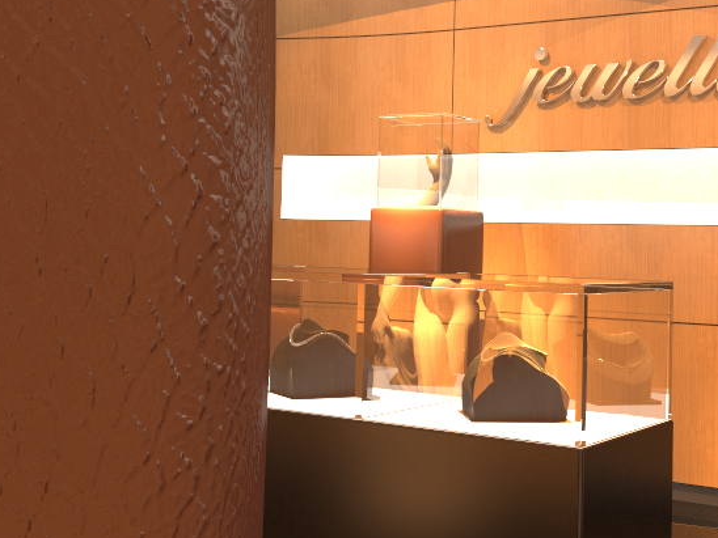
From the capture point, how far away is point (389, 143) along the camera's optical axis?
620 cm

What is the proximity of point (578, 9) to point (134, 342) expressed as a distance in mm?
6446

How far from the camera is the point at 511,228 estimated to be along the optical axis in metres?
6.65

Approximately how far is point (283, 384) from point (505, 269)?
368cm

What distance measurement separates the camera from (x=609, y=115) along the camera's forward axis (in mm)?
6305

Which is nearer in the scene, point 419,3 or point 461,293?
point 461,293

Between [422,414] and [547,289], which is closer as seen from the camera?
[547,289]

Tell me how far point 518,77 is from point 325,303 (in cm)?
386

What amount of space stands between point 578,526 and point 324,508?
2.34 ft

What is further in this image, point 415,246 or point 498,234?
point 498,234

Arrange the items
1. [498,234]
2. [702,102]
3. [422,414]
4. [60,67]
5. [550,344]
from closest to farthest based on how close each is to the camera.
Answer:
[60,67] → [550,344] → [422,414] → [702,102] → [498,234]

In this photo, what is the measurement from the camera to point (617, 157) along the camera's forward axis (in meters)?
6.29

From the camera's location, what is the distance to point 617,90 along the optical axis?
6.28 metres

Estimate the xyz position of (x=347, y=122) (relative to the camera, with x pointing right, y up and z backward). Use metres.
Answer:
(-0.07, 0.92, -7.21)

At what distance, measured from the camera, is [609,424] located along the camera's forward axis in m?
2.81

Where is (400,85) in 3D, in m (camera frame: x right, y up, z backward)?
(0.25, 1.12, -7.05)

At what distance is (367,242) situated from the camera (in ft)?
23.5

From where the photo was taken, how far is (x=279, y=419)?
3.16 meters

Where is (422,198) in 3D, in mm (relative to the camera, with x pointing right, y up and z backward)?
(334, 372, -6084)

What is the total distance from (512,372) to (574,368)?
0.52 feet

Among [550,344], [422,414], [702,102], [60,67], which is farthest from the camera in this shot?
[702,102]

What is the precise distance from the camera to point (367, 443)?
3.00m

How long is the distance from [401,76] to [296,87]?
707 millimetres
